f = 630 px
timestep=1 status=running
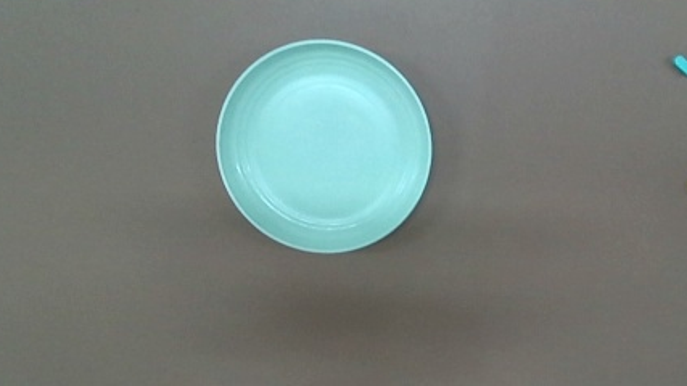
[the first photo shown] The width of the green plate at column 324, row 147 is 19.9 cm.
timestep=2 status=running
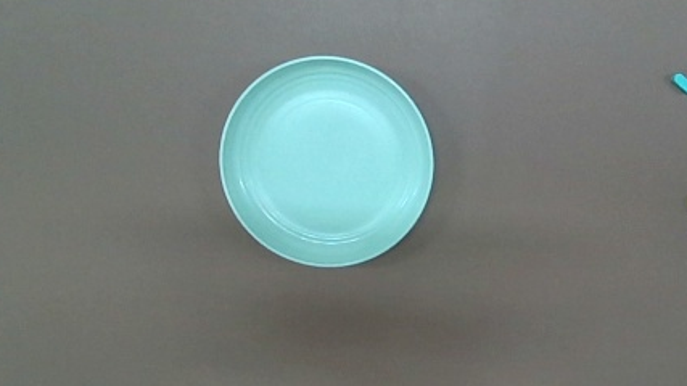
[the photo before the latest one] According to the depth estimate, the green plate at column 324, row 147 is 59.6 cm from the camera.
